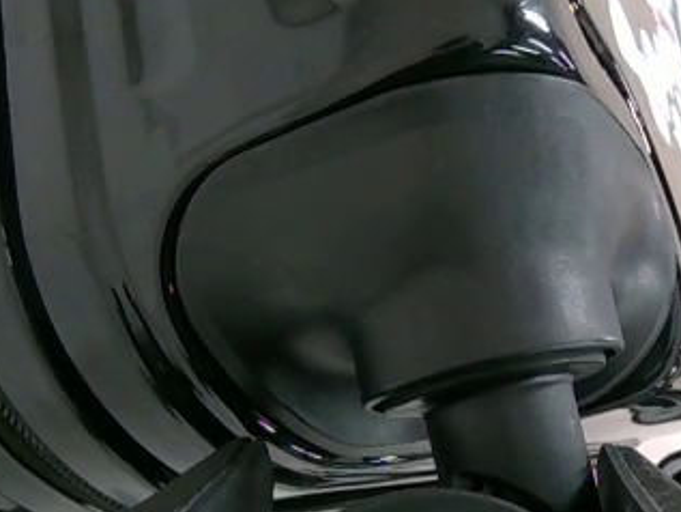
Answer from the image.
### What distance separates the spot at pixel (80, 272) from the camera?
157 millimetres

### Depth estimate for the spot at pixel (263, 153), please.
132 millimetres

### Which is farther out, the spot at pixel (355, 151) or the spot at pixel (149, 330)?
the spot at pixel (149, 330)

### What's the distance from my viewpoint to the spot at pixel (140, 267)?
147 millimetres

